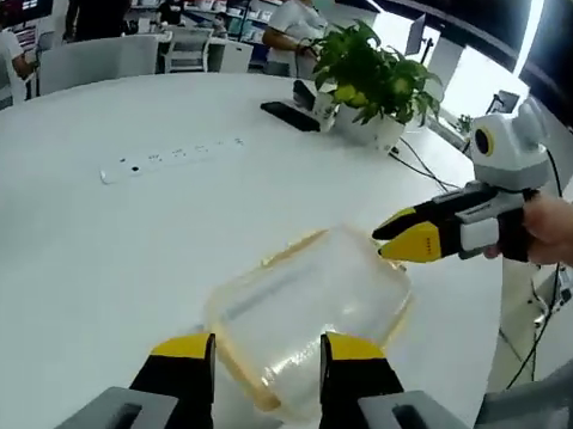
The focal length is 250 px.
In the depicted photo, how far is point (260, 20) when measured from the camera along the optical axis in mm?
4029

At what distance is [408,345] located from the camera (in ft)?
0.79

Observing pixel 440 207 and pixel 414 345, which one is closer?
pixel 440 207

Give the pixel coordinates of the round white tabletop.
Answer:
(46, 245)

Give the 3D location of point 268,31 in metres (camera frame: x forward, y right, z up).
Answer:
(1.218, -0.085, 1.089)

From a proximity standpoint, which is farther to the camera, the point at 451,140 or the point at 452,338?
the point at 451,140

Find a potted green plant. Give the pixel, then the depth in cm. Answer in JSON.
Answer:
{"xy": [369, 84], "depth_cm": 54.1}

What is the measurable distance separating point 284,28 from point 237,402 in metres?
1.58

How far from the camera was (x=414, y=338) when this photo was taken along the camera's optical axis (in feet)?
0.81

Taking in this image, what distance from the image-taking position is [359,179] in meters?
0.50

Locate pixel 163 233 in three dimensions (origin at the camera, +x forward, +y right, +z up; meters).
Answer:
(0.258, -0.136, -0.021)

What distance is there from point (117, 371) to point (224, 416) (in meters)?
0.09

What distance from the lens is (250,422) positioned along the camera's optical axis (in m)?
0.15

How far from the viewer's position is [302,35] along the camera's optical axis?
117.4cm

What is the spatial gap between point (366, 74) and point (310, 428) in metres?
0.67

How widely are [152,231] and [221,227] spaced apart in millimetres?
82

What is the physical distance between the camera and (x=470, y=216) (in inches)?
6.05

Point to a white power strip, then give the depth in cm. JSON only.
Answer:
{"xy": [171, 155], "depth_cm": 37.1}

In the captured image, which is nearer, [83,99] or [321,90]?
[83,99]

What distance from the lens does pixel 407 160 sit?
2.339ft
